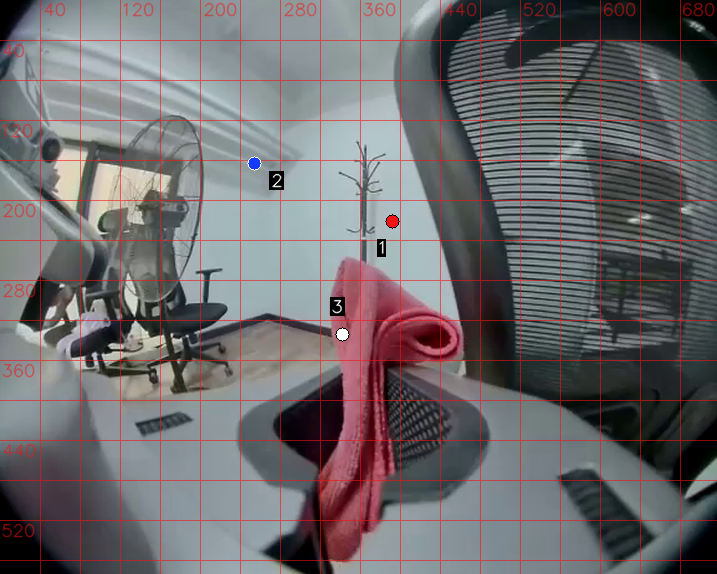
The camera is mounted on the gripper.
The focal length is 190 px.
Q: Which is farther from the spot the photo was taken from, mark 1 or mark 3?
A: Mark 1 is farther.
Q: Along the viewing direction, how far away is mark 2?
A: About 1.88 metres from the camera.
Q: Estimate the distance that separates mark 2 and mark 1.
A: Roughly 1.90 metres in a straight line.
